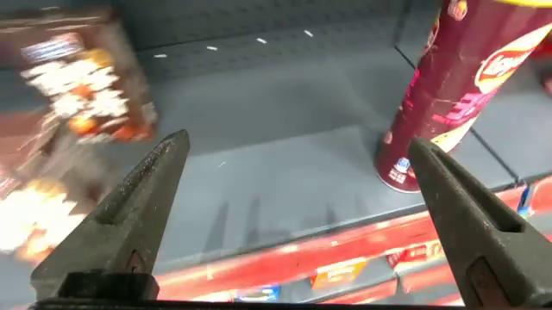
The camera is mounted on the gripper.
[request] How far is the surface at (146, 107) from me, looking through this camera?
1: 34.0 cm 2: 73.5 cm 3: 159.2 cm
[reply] 1
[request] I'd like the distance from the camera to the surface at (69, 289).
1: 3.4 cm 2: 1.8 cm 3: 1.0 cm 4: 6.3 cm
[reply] 4
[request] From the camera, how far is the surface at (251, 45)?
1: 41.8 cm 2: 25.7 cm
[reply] 1
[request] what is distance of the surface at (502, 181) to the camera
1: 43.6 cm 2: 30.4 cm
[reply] 2
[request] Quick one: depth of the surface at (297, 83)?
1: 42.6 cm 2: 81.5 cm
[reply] 1
